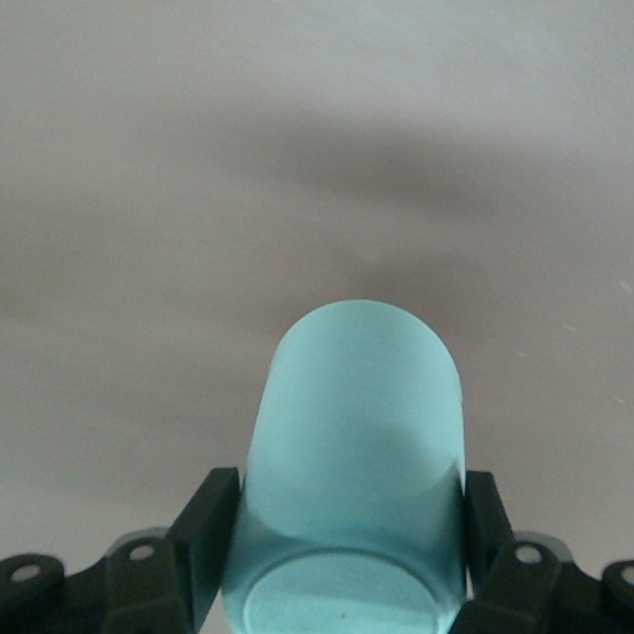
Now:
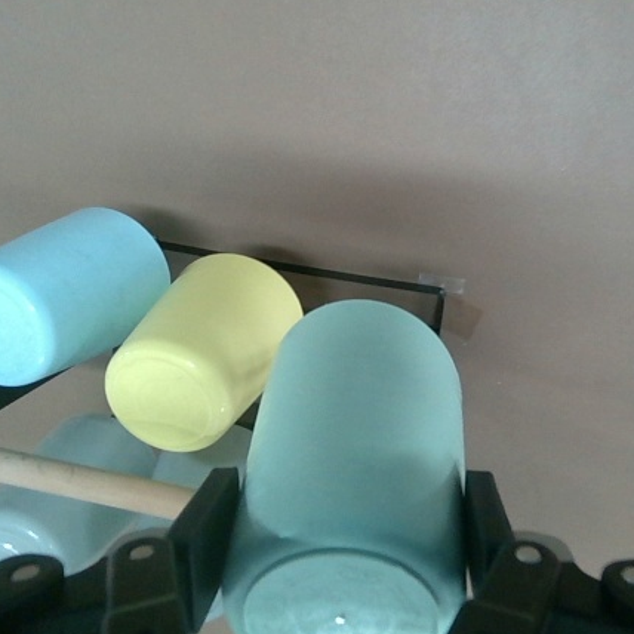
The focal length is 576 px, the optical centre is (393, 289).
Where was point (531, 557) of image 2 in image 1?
on the gripper
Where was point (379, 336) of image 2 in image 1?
moved
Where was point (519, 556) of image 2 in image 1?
on the gripper
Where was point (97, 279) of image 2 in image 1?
out of view
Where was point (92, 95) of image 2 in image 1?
out of view
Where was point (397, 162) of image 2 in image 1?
out of view
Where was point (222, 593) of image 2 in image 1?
on the gripper
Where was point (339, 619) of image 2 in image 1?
moved
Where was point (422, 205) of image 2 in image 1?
out of view
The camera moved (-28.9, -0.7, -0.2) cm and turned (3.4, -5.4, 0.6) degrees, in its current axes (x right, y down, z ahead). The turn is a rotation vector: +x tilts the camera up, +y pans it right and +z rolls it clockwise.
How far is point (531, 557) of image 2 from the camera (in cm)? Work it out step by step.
Match in image 1: it moves with the camera, so can't triangulate
Depth ≈ 11.1 cm
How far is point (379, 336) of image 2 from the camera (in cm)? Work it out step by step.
Match in image 1: it moved, so can't triangulate
Depth ≈ 17.2 cm
